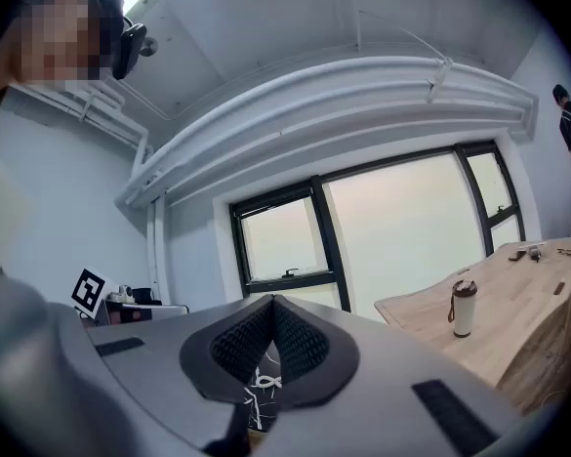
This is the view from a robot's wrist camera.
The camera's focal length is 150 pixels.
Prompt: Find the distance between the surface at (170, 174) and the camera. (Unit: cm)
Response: 103.6 centimeters

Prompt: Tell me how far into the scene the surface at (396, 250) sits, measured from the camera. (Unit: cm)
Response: 111.9 centimeters

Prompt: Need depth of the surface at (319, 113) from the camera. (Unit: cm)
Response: 79.6 centimeters

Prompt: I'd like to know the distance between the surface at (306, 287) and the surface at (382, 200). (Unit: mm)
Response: 1032 millimeters

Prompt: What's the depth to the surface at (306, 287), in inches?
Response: 50.2 inches

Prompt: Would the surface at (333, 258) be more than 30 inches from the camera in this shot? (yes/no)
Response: yes

